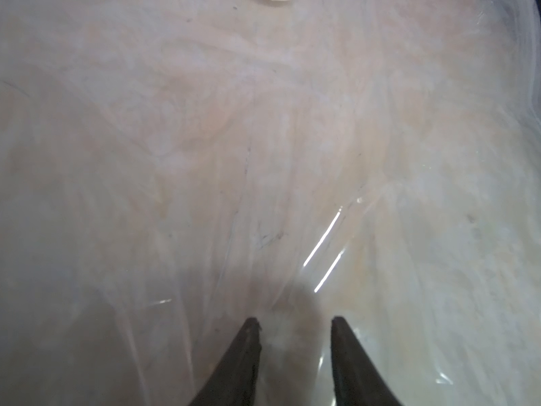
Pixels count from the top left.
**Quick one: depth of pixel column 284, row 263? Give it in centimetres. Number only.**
10.8

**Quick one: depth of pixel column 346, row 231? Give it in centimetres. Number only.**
11.6

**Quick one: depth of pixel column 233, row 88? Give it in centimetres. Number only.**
12.9

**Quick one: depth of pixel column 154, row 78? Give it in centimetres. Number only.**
12.3

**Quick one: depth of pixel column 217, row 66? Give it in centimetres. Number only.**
13.1

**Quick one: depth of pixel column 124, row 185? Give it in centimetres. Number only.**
10.7

